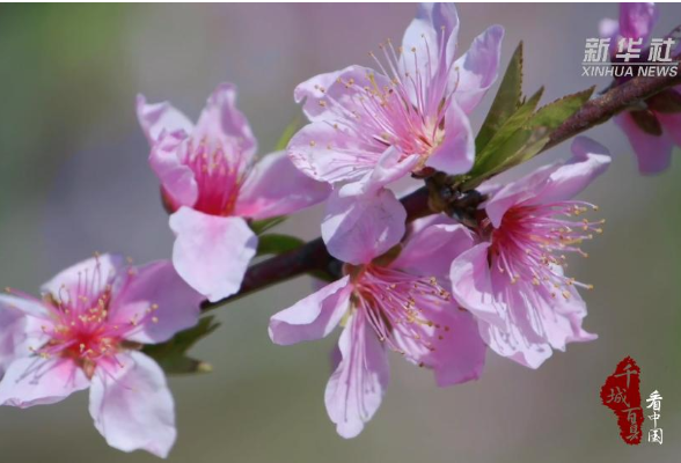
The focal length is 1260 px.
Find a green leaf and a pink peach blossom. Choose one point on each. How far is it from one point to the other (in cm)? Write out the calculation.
Green leaf: pixel (503, 101), depth: about 18.2 cm
Pink peach blossom: pixel (531, 258), depth: about 19.1 cm
Offset across the image: about 2.4 cm
Depth offset = 19.1 - 18.2 = 0.9 cm
Straight-line distance = sqrt(offset across the image^2 + depth offset^2) = sqrt(2.4^2 + 0.9^2) = 2.6 cm
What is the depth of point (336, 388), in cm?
19.0
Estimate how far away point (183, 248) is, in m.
0.19
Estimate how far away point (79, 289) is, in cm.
20.2
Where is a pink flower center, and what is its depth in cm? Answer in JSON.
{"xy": [86, 321], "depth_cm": 19.9}
